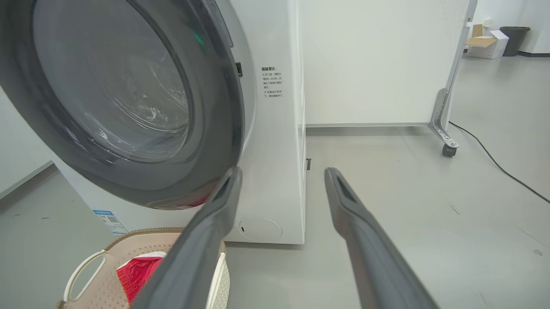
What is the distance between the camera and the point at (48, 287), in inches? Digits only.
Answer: 22.0
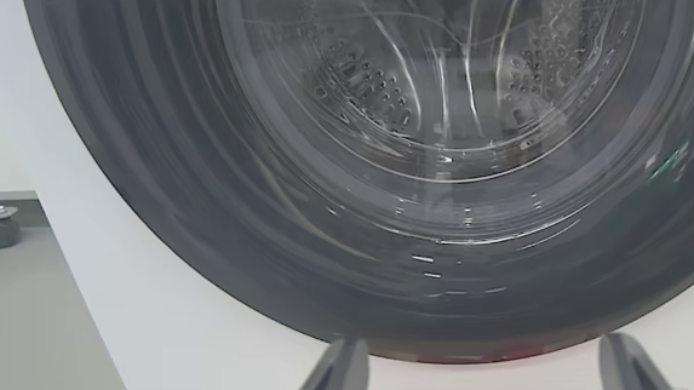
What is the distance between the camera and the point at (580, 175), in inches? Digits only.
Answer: 17.0
